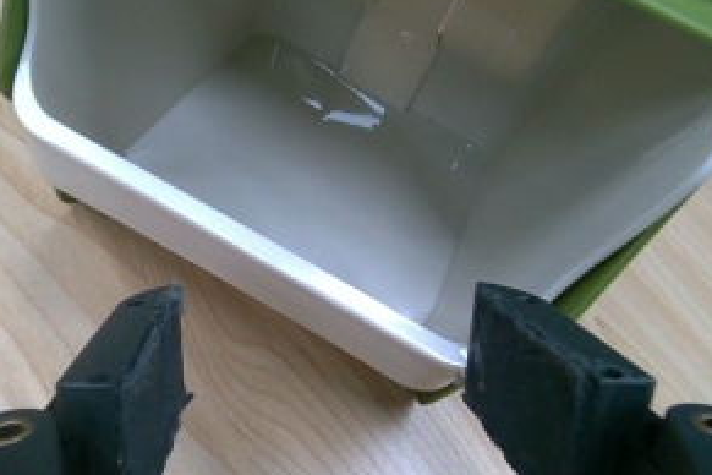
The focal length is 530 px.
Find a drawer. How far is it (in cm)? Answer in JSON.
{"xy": [314, 197], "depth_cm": 21.3}
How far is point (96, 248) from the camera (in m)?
0.183
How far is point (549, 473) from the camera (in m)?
0.072
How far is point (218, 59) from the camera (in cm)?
23.4
